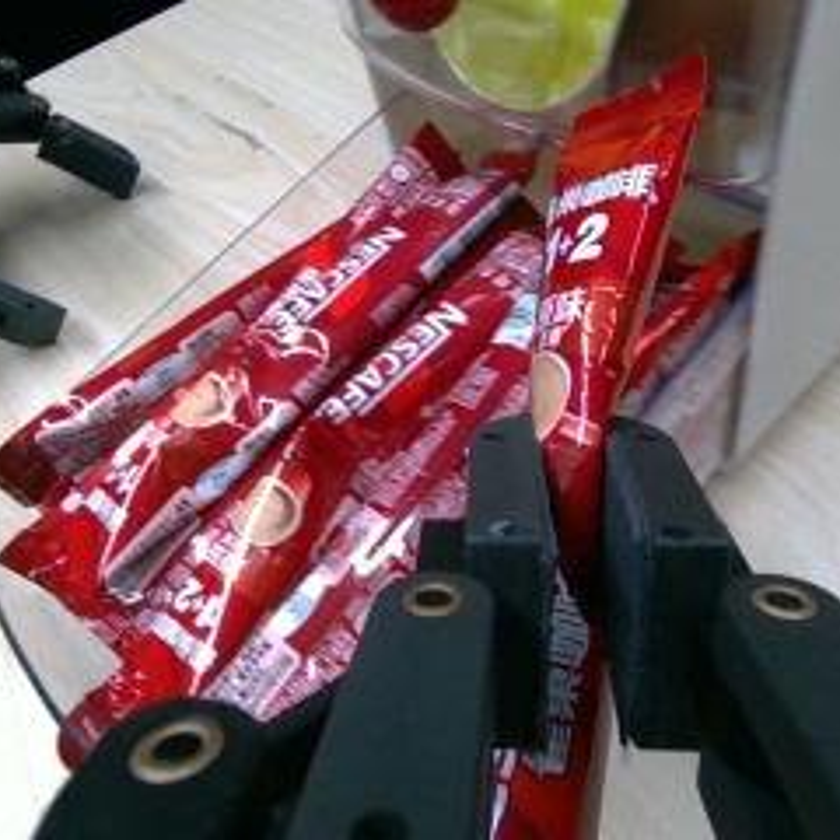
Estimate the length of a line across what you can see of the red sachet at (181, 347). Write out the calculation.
Real span ≈ 14.0 cm
Endpoints: (3, 488), (443, 141)
Apparent span = sqrt((443 - 3)^2 + (488 - 141)^2) = 560 px
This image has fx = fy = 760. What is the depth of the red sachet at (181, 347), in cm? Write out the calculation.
Distance = focal length * real span / apparent span = 760 * 14.0 / 560 = 19.0 cm
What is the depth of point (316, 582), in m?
0.148
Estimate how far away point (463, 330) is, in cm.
17.5
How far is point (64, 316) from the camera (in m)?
0.296
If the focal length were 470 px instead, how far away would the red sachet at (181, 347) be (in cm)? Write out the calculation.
Distance = focal length * real span / apparent span = 470 * 14.0 / 560 = 11.8 cm
